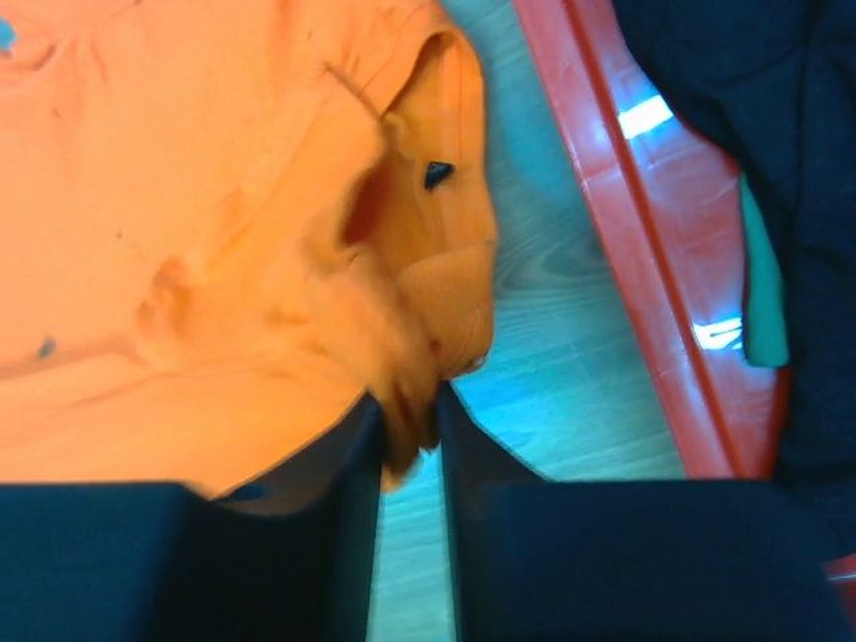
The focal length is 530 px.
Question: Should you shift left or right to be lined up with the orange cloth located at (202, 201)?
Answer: Left.

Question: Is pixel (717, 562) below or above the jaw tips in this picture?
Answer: In the picture, pixel (717, 562) is below the jaw tips.

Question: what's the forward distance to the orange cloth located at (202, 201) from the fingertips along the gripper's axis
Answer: 15.1 centimetres more.

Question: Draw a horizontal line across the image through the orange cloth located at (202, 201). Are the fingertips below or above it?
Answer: In the image, the fingertips are below the orange cloth located at (202, 201).

